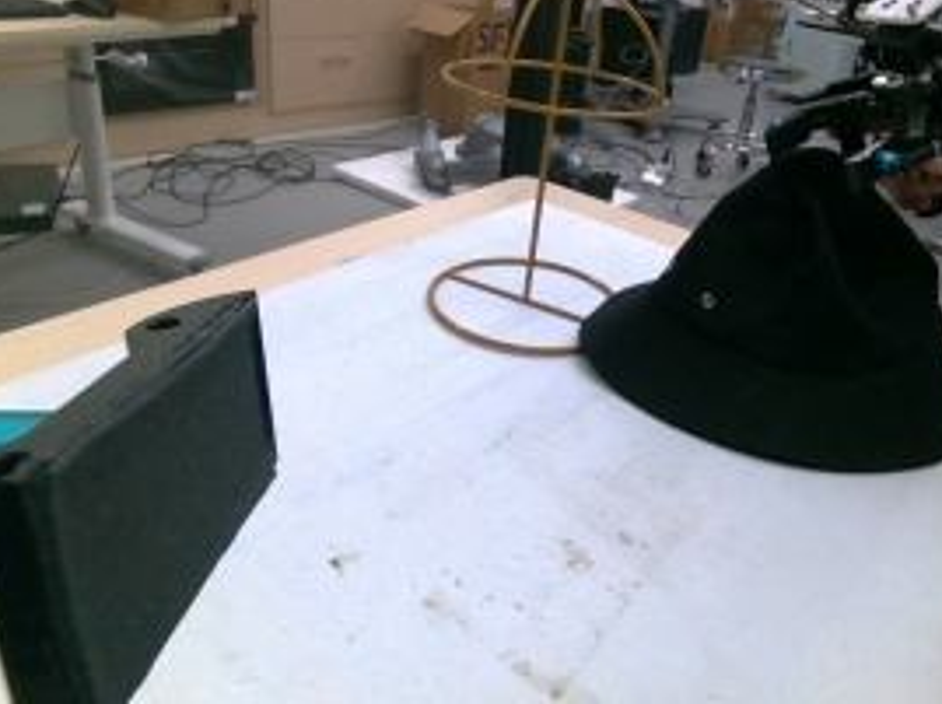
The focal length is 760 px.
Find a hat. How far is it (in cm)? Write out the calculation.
Location: (782, 348)
Opposite edges: (694, 232), (903, 469)
Apparent size = sqrt((903 - 694)^2 + (469 - 232)^2) = 316 px
Real size: about 20.4 cm
Depth = focal length * real size / apparent size = 760 * 20.4 / 316 = 49.1 cm
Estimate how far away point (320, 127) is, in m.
3.104
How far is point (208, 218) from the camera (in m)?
2.215
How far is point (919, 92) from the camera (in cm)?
49.8
